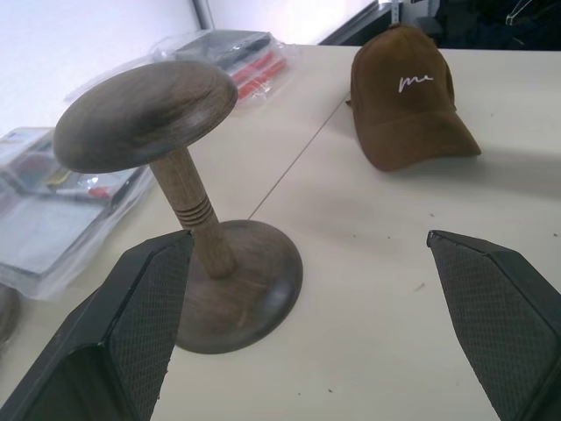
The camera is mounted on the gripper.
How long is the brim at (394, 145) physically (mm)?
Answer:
Roughly 125 mm.
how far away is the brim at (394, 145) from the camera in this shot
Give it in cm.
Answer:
Roughly 41.1 cm.
